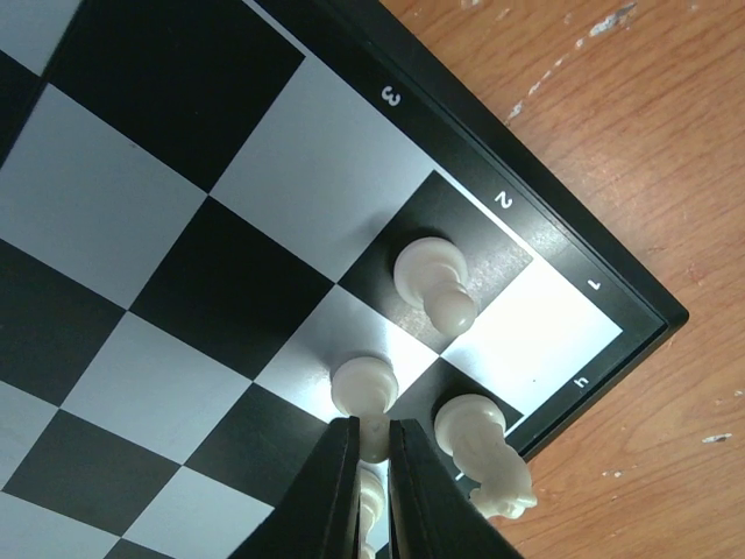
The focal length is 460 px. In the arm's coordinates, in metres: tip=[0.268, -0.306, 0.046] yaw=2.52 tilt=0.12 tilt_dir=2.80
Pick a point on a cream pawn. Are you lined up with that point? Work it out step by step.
Cream pawn: pixel (363, 384)
Going straight down, the gripper lands at: (375, 447)
Error right in the picture ≈ -0.002 m
Error up in the picture ≈ 0.007 m
Picture right, in the arm's axes = (cos(yaw), sin(yaw)) = (cos(2.52), sin(2.52)) = (-0.813, 0.582)
Picture up, in the arm's axes = (-sin(yaw), cos(yaw)) = (-0.582, -0.813)
Move = error right * picture right + error up * picture up = -0.002 * (-0.813, 0.582) + 0.007 * (-0.582, -0.813) = (-0.002, -0.007) m
New position = tip + move = (0.268, -0.306) + (-0.002, -0.007) = (0.266, -0.313) m
Distance to move = sqrt((-0.002)^2 + (-0.007)^2) = 0.007 m
Lined up (within 0.02 m)? 0.007 < 0.02, so yes
